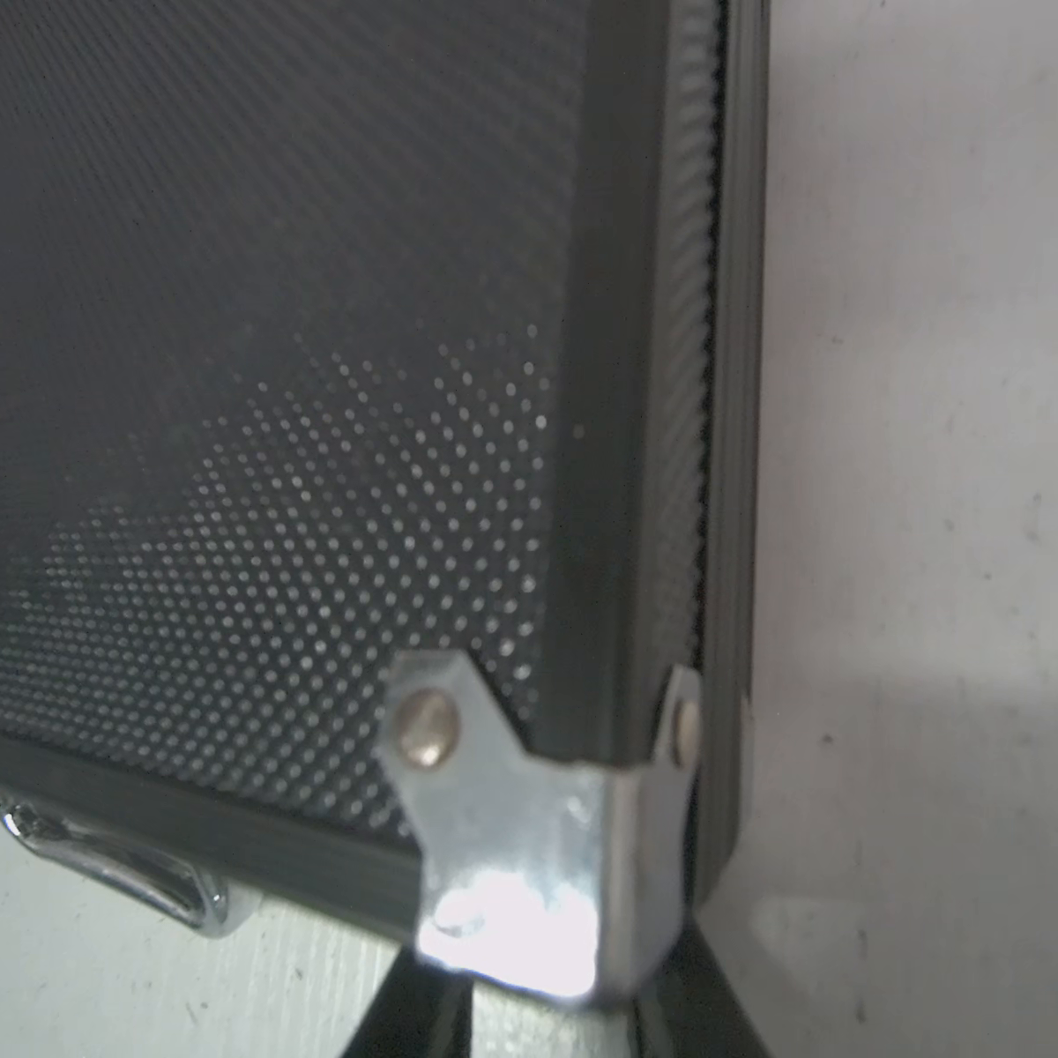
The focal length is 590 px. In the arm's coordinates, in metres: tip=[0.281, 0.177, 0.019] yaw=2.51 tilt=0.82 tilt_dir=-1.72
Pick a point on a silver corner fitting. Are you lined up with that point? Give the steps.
Silver corner fitting: pixel (503, 851)
Spot straight below the gripper: (534, 868)
Error right in the picture ≈ 0.021 m (as if seen from straight overhead; perspective puts the point's pixel left of the landing spot)
Error up in the picture ≈ 0.014 m
Picture right, in the arm's axes = (cos(yaw), sin(yaw)) = (cos(2.51), sin(2.51)) = (-0.807, 0.590)
Picture up, in the arm's axes = (-sin(yaw), cos(yaw)) = (-0.590, -0.807)
Move = error right × picture right + error up × picture up = 0.021 × (-0.807, 0.590) + 0.014 × (-0.590, -0.807) = (-0.025, 0.001) m
New position = tip + move = (0.281, 0.177) + (-0.025, 0.001) = (0.256, 0.178) m
Distance to move = √((-0.025)² + 0.001²) = 0.025 m
Lined up (within 0.02 m)? 0.025 ≥ 0.02, so no
